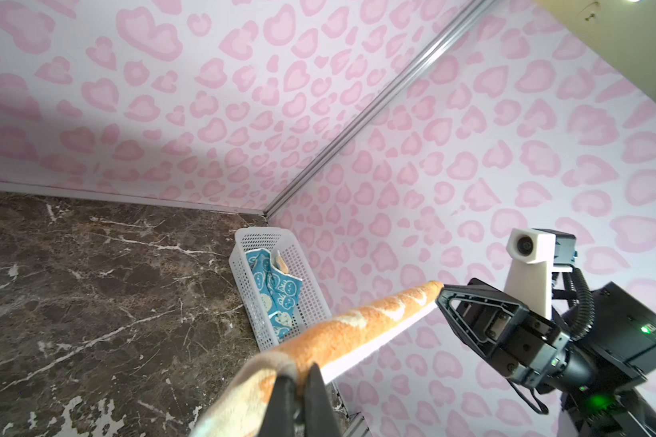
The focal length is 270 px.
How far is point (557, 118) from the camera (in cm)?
59.3
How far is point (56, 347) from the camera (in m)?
0.44
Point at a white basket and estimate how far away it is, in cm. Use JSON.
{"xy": [273, 239], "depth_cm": 88.4}
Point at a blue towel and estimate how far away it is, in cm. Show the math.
Pixel: (279, 286)
Edge pixels: (267, 250), (293, 323)
Span in the image = √((293 − 267)² + (323 − 250)²) = 77 px
Actual span ≈ 23.2 cm
Depth = focal length × actual span ÷ span in the image = 270 × 23.2 ÷ 77 = 81.4 cm
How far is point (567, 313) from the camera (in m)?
0.30
